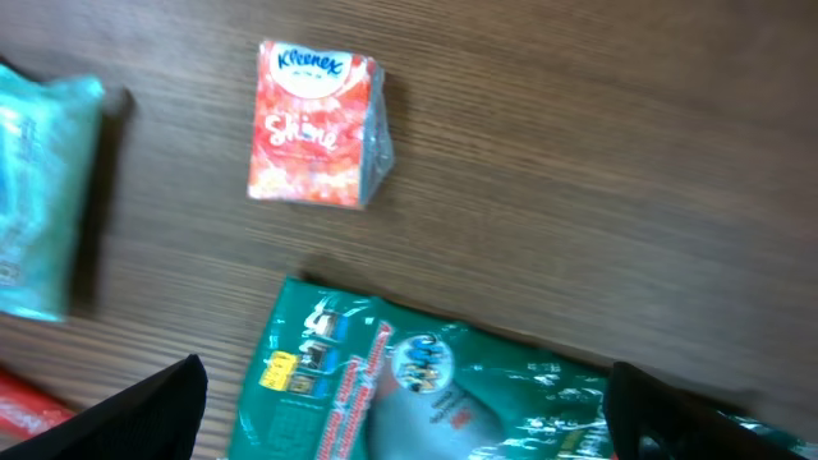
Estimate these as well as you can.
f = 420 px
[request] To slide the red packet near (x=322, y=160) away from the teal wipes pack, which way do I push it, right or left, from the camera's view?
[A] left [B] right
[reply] [B] right
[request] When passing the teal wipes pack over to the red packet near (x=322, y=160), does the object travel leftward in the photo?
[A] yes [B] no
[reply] [B] no
